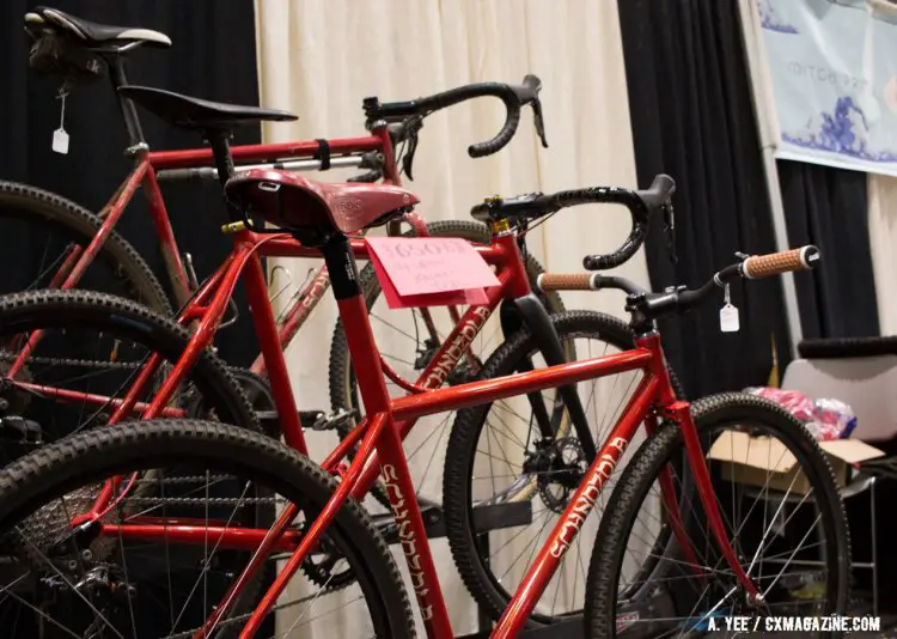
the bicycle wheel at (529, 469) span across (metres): 0.73
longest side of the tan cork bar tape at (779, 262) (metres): 0.15
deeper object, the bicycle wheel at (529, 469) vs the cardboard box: cardboard box
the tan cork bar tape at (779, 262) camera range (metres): 2.25
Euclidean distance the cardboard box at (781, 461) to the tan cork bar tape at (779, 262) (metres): 0.90
